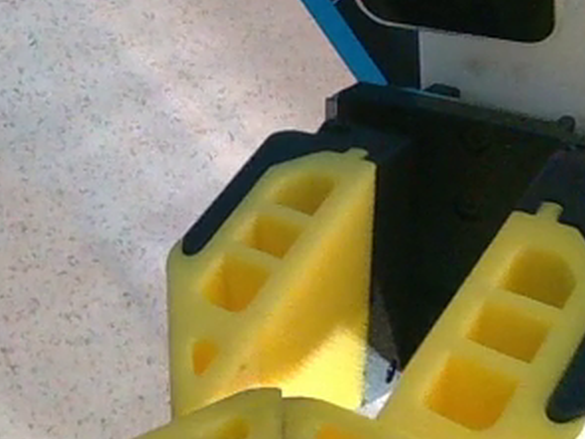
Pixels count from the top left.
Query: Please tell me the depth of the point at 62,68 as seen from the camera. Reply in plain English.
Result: That's 47.1 cm.
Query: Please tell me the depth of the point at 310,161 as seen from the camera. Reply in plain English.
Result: That's 15.1 cm.
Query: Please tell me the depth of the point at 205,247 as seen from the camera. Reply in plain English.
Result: That's 14.1 cm.
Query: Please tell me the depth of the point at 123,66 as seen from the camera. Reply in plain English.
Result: That's 51.0 cm.
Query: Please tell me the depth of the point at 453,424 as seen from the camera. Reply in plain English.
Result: That's 10.8 cm.
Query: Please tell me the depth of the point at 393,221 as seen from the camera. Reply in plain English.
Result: That's 16.0 cm.
